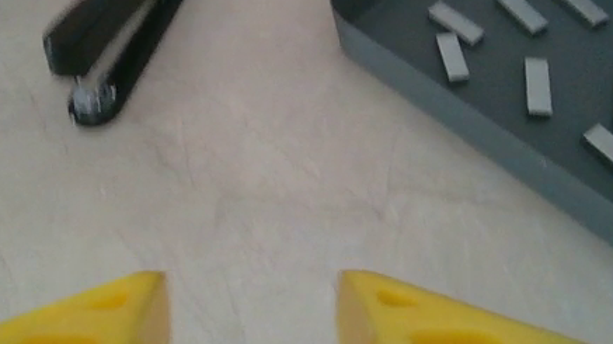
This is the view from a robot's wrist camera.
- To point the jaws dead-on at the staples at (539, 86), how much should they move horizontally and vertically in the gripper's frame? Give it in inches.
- Right by 6.6 inches, down by 2.5 inches.
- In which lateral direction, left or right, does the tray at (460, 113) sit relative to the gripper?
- Right.
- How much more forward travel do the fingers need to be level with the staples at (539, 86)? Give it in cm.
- Approximately 21.9 centimetres.
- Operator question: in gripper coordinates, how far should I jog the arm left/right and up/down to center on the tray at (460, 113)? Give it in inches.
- Right by 4.5 inches, down by 2.6 inches.
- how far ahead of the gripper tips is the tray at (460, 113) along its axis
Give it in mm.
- Approximately 192 millimetres.
